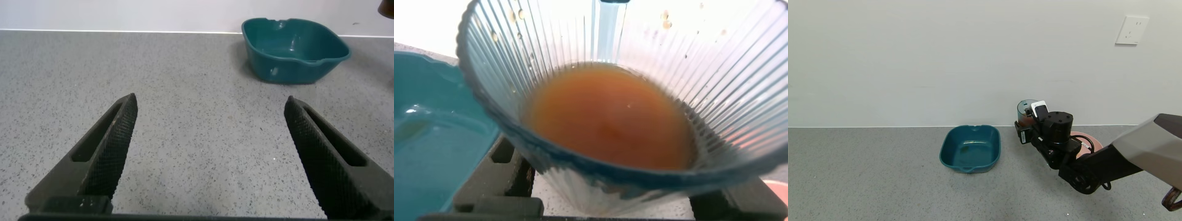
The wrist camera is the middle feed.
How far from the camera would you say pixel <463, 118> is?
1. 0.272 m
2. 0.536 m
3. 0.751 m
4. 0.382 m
1
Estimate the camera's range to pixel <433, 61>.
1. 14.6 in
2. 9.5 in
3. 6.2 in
2
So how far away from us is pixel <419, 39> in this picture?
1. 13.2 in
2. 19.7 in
1
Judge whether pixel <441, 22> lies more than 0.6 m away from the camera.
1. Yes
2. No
2
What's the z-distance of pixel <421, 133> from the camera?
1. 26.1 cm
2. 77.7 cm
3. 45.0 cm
1
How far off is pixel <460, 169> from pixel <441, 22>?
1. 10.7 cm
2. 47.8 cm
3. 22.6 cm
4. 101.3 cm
3
